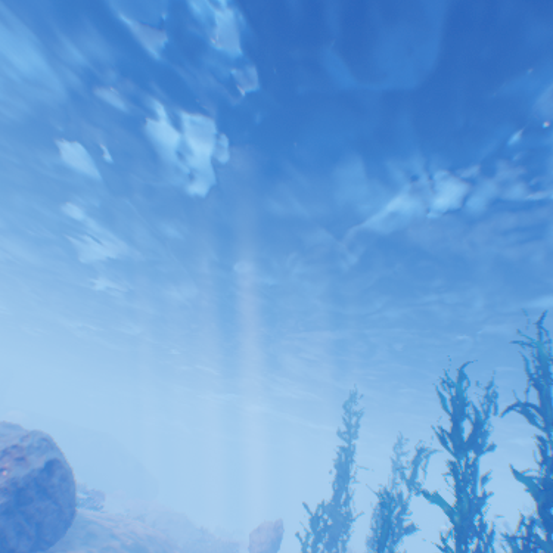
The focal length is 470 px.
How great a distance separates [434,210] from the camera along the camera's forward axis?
48.2ft

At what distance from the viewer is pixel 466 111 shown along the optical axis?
11533 millimetres

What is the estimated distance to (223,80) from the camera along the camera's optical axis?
12528mm

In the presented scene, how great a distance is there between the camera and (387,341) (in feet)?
79.5

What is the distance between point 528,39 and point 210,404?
48.8m

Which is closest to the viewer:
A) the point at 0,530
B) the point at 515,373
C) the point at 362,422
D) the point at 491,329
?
the point at 0,530

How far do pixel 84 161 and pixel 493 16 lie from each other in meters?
13.1

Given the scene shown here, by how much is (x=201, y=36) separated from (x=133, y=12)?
158 centimetres

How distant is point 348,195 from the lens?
1510 centimetres

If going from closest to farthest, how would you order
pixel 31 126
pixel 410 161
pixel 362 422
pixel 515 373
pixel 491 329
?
pixel 410 161 < pixel 31 126 < pixel 491 329 < pixel 515 373 < pixel 362 422

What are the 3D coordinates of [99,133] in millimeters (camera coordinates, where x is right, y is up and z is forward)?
(-5562, 4367, 15518)

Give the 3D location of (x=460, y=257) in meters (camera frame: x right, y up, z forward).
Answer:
(6.29, 0.55, 16.41)

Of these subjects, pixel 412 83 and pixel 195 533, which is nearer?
pixel 412 83

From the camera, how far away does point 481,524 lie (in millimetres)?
9508

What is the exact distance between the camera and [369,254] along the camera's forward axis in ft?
57.9

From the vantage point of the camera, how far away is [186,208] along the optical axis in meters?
18.0

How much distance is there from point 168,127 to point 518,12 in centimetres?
912

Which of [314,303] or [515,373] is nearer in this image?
[314,303]

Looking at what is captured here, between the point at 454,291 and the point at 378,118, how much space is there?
28.6 feet

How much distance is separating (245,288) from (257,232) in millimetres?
5179

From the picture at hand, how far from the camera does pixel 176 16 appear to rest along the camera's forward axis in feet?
37.3

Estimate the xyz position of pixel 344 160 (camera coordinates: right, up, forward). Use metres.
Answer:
(1.90, 3.16, 13.84)

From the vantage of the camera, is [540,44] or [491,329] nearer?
[540,44]
